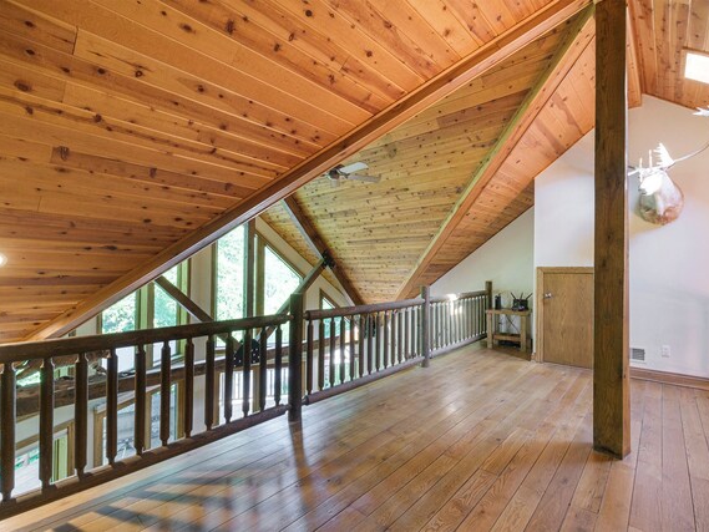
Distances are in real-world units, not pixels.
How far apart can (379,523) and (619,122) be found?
270 centimetres

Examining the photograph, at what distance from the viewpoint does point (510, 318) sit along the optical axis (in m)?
5.72

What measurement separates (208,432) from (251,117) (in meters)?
1.94

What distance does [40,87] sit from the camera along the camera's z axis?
4.80ft

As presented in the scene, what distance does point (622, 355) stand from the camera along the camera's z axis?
2235 mm

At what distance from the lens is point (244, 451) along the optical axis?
7.72ft

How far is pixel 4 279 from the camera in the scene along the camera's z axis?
2.42 meters

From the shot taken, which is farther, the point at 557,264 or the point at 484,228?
the point at 484,228

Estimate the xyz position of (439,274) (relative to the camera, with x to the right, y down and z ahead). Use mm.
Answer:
(1563, 159, 6585)

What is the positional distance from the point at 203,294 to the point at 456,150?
496 cm

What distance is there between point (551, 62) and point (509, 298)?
3.68 meters

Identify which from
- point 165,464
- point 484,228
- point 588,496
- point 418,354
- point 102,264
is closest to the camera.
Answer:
point 588,496

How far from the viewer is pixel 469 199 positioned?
14.5 ft

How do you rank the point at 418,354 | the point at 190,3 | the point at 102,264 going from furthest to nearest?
the point at 418,354
the point at 102,264
the point at 190,3

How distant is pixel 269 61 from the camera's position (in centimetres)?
182

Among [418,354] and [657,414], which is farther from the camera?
[418,354]

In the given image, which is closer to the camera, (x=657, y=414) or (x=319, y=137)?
(x=319, y=137)

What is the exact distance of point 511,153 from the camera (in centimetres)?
398

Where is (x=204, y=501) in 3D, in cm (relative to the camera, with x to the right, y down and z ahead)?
(-77, 121, 185)

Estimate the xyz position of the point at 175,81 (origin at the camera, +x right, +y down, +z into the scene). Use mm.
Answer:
(-842, -867, 1687)

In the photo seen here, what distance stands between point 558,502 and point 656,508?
457 mm

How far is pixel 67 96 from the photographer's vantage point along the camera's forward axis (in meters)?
1.53

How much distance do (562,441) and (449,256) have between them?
3772 millimetres
